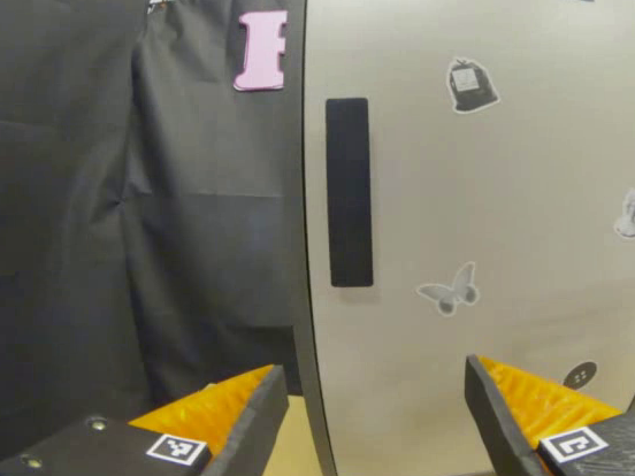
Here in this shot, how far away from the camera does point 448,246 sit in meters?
0.294

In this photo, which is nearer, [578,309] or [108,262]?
[578,309]

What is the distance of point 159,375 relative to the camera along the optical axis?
1.113 metres

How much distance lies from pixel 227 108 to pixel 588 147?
1.005 meters

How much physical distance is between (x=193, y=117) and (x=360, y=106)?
92.7 cm

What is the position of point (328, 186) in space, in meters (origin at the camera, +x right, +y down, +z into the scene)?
(0.008, -0.045, 0.281)

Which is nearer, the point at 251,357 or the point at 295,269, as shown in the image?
the point at 295,269

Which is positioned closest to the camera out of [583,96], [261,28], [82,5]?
[583,96]

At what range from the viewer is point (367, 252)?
28.2 cm

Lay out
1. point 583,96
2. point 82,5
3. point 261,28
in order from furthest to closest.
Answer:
1. point 261,28
2. point 82,5
3. point 583,96

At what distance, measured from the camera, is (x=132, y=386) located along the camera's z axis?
101.3cm

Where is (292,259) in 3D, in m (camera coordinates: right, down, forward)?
(-0.021, 0.021, 0.311)

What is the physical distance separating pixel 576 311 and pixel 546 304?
0.041m

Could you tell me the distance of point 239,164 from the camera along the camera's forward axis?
3.356 feet

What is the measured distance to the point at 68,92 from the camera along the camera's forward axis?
79.3 cm

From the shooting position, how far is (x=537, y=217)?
0.919 feet

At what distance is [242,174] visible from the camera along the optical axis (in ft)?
3.349

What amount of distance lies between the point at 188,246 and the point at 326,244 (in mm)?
827

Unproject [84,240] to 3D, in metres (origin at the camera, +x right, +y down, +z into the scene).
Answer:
(-0.666, 0.043, 0.904)

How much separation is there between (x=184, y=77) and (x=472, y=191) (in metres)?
1.116

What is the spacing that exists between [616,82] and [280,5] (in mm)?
1245

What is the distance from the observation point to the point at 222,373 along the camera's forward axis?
1084mm

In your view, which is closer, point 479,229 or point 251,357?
point 479,229
